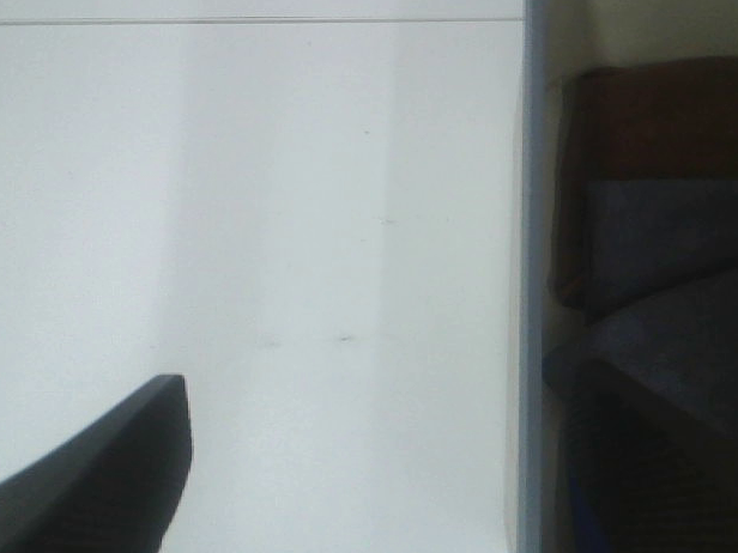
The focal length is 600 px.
Please verify whether the lens is less than 2.4 inches from the spot at pixel (612, 500). Answer: No
what's the real distance the spot at pixel (394, 350) to the grey-blue towel at (670, 241) Answer: The spot at pixel (394, 350) and the grey-blue towel at (670, 241) are 7.3 inches apart.
Say whether the grey-blue towel at (670, 241) is located less than 25 inches from the camera that shot this. Answer: Yes
Which has the larger distance to the camera, the spot at pixel (394, 350) or the spot at pixel (31, 504)? Answer: Seen from the camera, of the spot at pixel (394, 350) and the spot at pixel (31, 504) the further one is the spot at pixel (394, 350).
With the spot at pixel (669, 441) as zero, what's the depth of the spot at pixel (262, 352)? Answer: Compared with the spot at pixel (669, 441), the spot at pixel (262, 352) is farther from the lens by 13.0 inches.
So how far away from us is the spot at pixel (679, 241) in this picture? Answer: From the viewpoint of this photo, the spot at pixel (679, 241) is 14.2 inches away.
Could you estimate how far the spot at pixel (554, 378) is from the camera? Answer: The camera sees the spot at pixel (554, 378) at a depth of 15.1 inches.
How far are the spot at pixel (679, 241) and the spot at pixel (262, 352) from each other? Answer: The actual distance between the spot at pixel (679, 241) and the spot at pixel (262, 352) is close to 10.9 inches.
